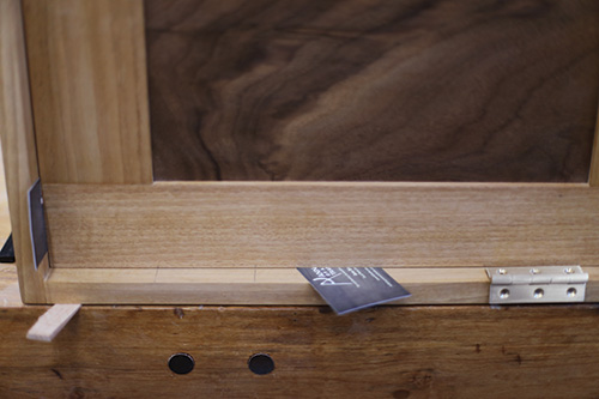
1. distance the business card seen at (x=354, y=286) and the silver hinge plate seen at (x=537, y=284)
Roughly 14cm.
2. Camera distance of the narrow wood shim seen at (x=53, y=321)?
Roughly 62cm.
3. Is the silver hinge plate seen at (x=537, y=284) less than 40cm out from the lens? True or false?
False.
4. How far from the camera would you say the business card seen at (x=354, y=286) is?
Roughly 64cm.
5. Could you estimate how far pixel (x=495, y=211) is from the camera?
Roughly 66cm.
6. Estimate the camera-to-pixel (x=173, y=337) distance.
Roughly 66cm.
